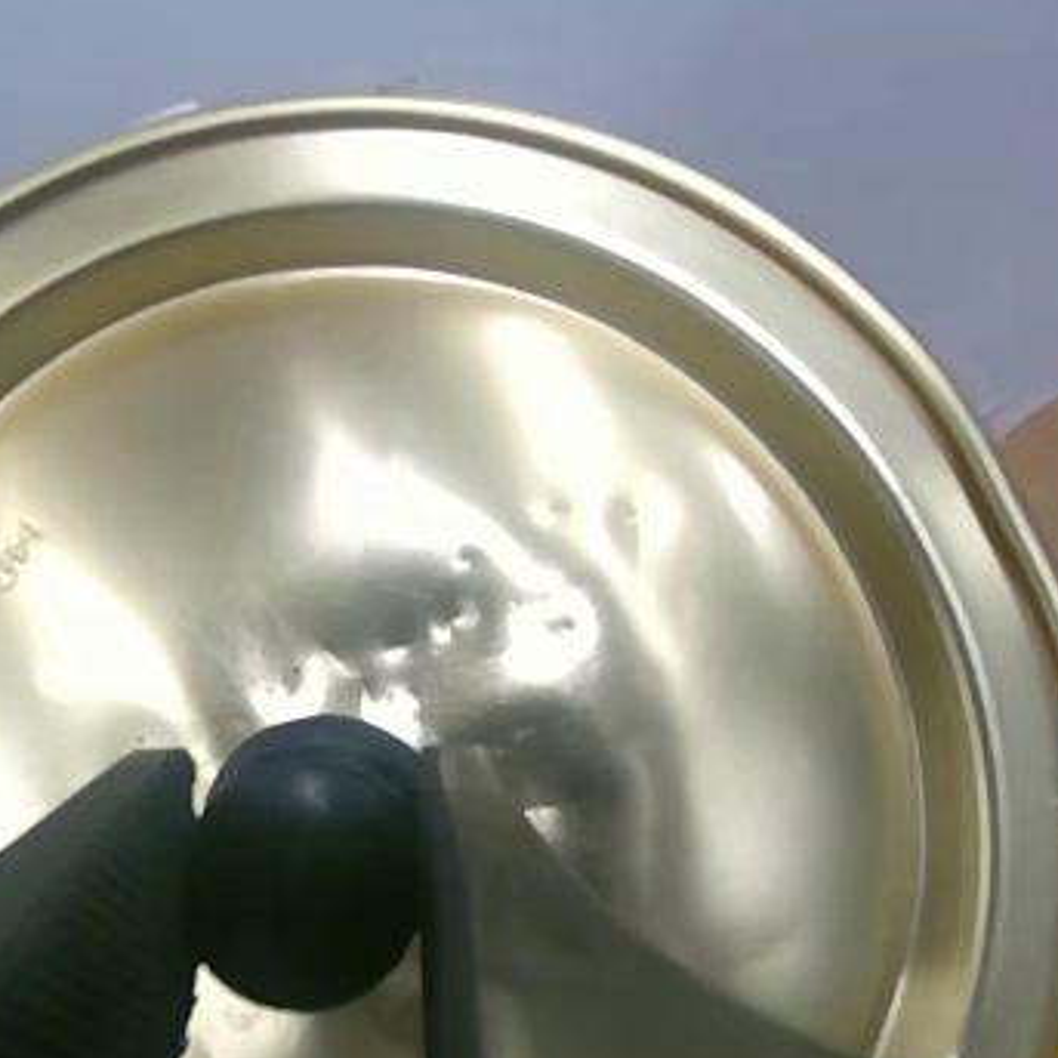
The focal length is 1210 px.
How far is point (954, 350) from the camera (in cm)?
52.8
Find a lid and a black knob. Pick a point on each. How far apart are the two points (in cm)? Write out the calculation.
Lid: pixel (445, 424), depth ≈ 15.1 cm
Black knob: pixel (306, 843), depth ≈ 11.9 cm
Offset in the image plane ≈ 4.6 cm
Depth offset = 15.1 − 11.9 = 3.2 cm
Straight-line distance = √(offset in the image plane² + depth offset²) = √(4.6² + 3.2²) = 5.6 cm
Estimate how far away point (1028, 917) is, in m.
0.130
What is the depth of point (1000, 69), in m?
0.438
